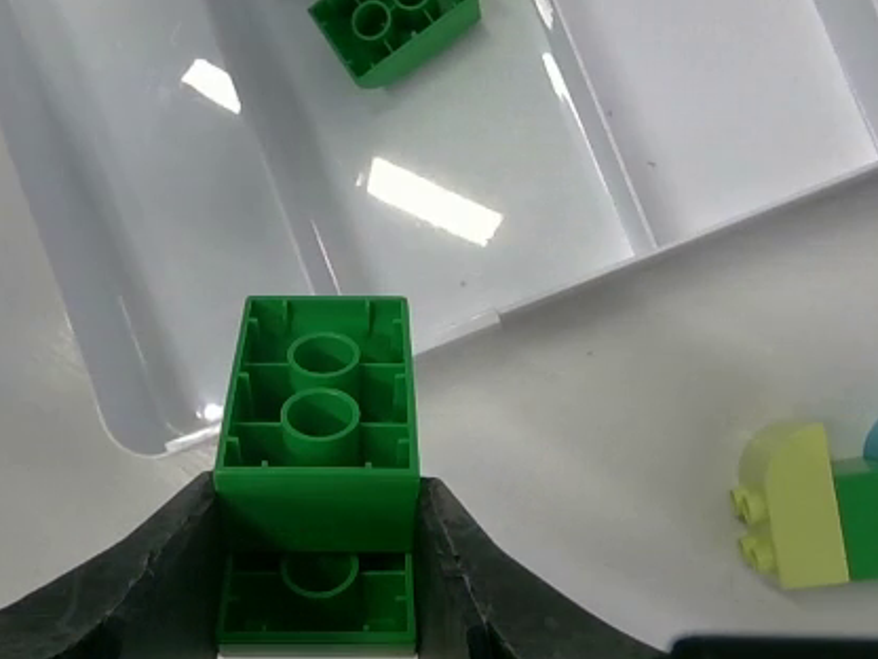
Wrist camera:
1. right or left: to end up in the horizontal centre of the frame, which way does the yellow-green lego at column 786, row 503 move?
Left.
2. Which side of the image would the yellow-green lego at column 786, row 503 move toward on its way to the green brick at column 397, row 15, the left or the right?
Left.
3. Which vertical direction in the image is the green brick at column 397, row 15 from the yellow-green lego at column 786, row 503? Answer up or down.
Up.
